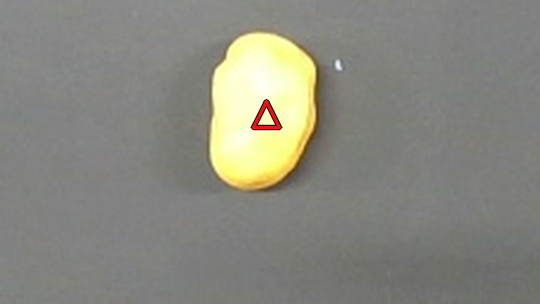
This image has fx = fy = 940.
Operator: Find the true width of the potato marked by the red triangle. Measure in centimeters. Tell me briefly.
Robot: I'd put it at 6.4 cm.
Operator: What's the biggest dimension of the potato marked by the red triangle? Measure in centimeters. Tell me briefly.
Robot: About 9.3 cm, I think.
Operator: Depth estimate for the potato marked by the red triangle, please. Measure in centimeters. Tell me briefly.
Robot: 54.2 cm or so.
